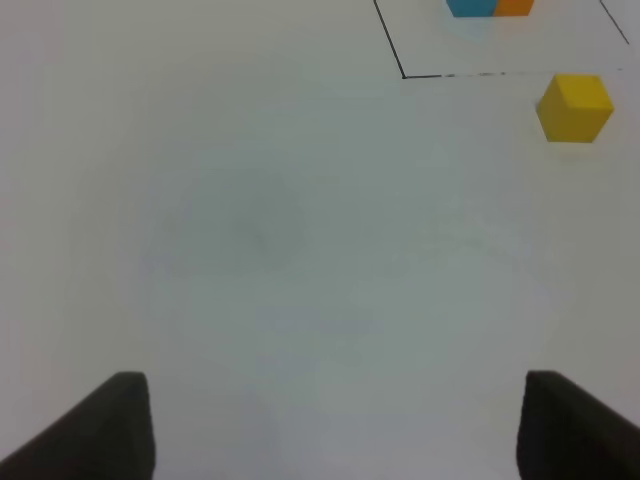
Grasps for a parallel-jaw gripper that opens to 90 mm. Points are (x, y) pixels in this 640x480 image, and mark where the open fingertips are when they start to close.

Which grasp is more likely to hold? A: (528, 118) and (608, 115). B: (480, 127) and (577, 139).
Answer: A

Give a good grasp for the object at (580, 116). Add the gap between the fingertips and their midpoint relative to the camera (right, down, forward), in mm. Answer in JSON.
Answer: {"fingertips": [[523, 116], [616, 132]], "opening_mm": 78, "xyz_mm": [202, -99, 506]}

